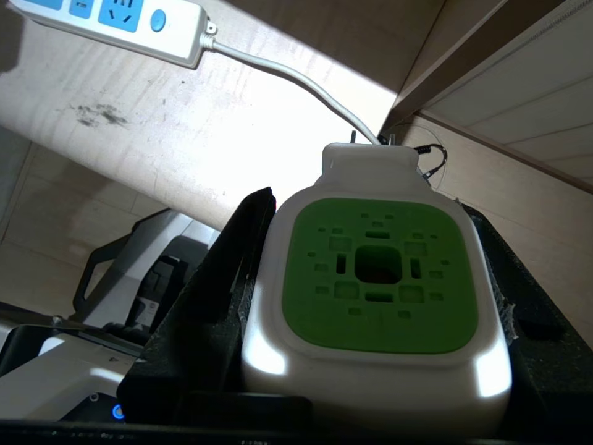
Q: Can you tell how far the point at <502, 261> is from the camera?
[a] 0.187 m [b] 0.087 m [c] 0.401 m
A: b
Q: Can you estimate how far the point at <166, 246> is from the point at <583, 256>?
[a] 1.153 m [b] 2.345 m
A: a
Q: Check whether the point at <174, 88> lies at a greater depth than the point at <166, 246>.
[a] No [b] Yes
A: a
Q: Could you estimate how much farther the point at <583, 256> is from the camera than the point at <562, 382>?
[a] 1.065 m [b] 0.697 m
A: a
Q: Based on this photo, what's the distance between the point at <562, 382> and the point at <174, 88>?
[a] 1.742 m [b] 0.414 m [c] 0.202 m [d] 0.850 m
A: b
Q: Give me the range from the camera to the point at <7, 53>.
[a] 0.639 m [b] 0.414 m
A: b
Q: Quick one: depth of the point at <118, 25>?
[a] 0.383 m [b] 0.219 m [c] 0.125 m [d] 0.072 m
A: a
